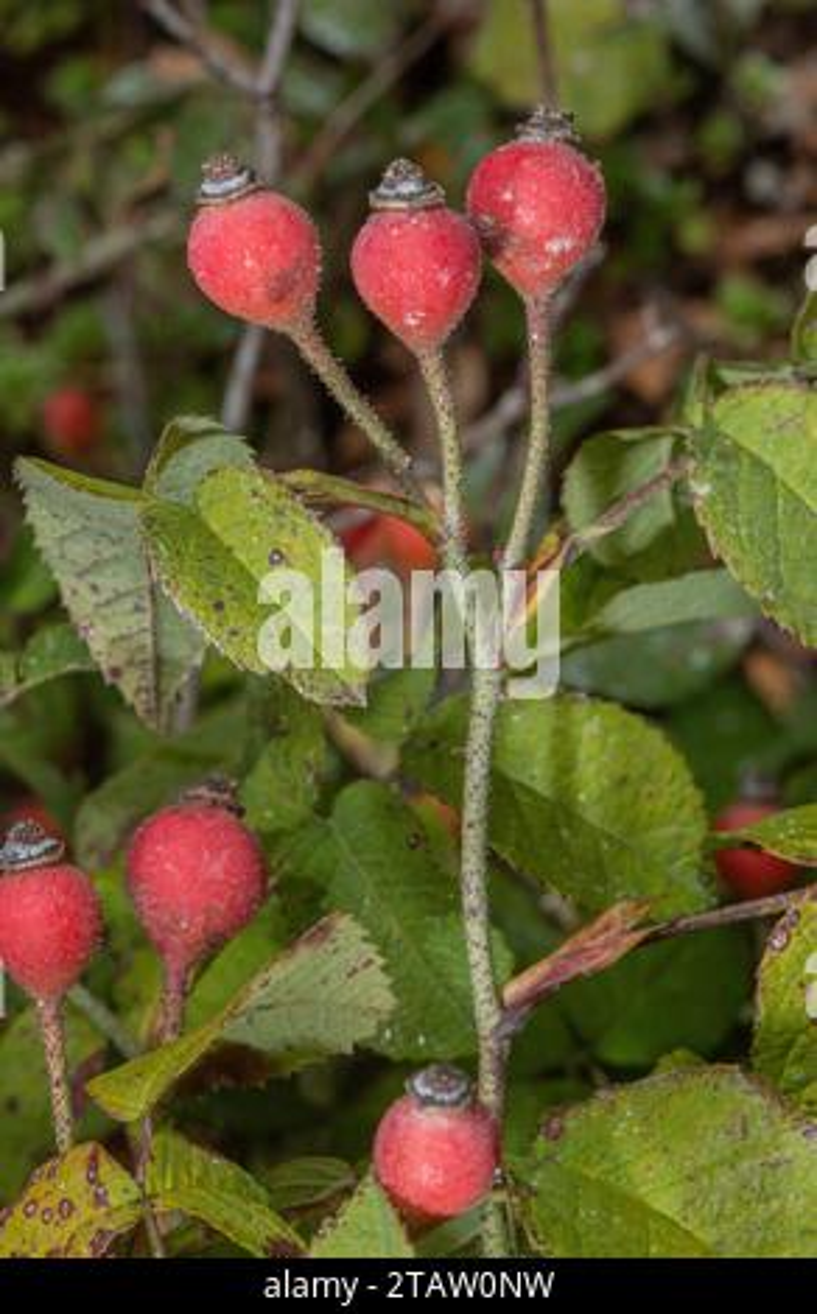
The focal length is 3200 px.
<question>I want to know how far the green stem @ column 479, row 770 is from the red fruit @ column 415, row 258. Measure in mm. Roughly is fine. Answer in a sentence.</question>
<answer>From the green stem @ column 479, row 770 to the red fruit @ column 415, row 258 it is 51 millimeters.</answer>
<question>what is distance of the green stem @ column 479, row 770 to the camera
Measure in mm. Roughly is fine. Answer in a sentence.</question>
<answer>The camera depth at the green stem @ column 479, row 770 is 319 millimeters.</answer>
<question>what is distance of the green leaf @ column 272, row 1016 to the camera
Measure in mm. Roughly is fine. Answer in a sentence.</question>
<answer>Looking through the camera, the green leaf @ column 272, row 1016 is about 335 millimeters away.</answer>
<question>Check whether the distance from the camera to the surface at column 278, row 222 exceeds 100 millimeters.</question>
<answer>yes</answer>
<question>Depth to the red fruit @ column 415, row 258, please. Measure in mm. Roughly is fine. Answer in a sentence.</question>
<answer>Measured from the camera, the red fruit @ column 415, row 258 is 309 millimeters away.</answer>
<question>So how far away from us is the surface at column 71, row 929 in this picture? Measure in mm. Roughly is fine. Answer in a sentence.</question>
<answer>Measured from the camera, the surface at column 71, row 929 is 323 millimeters away.</answer>
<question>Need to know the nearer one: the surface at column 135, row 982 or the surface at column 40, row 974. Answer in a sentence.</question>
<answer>Of the surface at column 135, row 982 and the surface at column 40, row 974, nearest the camera position is the surface at column 40, row 974.</answer>
